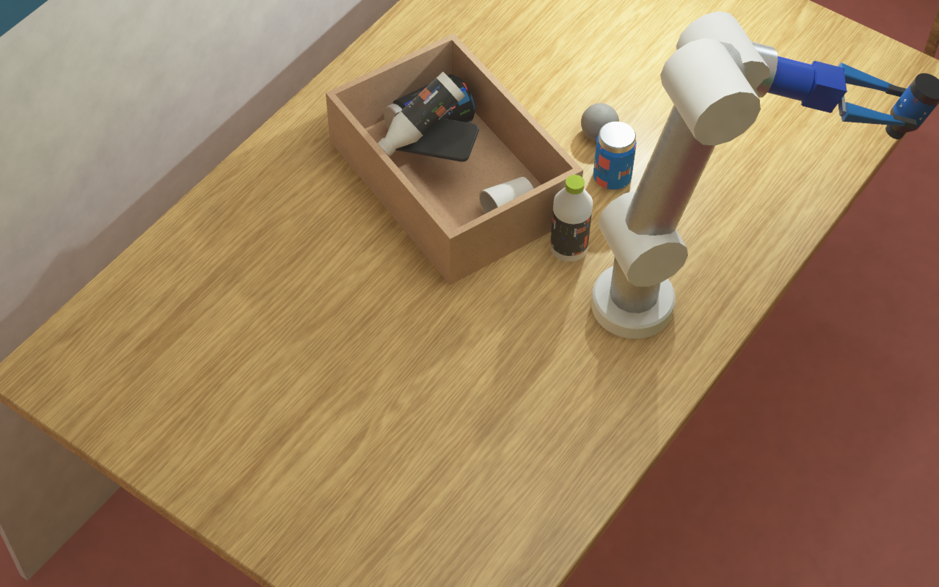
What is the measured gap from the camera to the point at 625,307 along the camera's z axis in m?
2.48

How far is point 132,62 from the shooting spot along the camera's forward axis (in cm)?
260.6

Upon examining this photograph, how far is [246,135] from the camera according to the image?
3.02 metres

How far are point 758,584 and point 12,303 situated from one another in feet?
5.11

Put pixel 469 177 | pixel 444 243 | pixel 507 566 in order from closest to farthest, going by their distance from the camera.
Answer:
1. pixel 507 566
2. pixel 444 243
3. pixel 469 177

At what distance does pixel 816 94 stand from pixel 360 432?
2.796 feet

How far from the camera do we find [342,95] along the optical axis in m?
2.66

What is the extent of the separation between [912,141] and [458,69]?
62.49 inches

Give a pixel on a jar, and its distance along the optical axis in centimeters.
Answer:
(615, 155), 261.2 centimeters

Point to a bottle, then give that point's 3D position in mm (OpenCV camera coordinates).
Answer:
(571, 221), at (163, -115, 2507)

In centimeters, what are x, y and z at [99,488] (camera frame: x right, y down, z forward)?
(-75.7, 39.9, 321.4)

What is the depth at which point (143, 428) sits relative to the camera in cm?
239.0

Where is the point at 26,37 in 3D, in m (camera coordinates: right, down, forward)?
(-0.665, -0.385, 2.357)

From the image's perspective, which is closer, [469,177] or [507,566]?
[507,566]

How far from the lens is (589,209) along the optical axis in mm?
2506

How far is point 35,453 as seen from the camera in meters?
2.95

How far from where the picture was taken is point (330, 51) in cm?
313.0

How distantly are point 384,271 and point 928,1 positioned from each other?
2.25 metres

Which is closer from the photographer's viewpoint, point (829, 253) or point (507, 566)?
point (507, 566)
